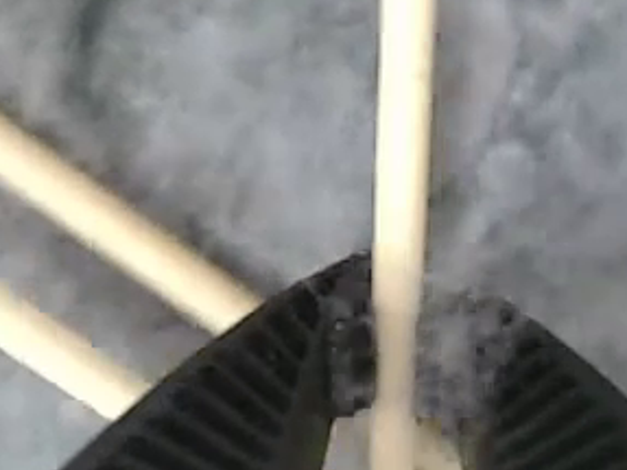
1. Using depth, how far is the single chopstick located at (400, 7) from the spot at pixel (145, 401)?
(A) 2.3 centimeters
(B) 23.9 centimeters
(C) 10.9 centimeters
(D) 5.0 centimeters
D
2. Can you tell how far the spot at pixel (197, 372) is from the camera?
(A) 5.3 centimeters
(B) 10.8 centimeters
B
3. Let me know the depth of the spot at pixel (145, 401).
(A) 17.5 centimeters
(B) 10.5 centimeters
B
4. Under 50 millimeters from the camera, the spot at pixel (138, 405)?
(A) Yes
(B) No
B
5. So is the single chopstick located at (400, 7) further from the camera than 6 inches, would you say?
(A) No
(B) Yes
A
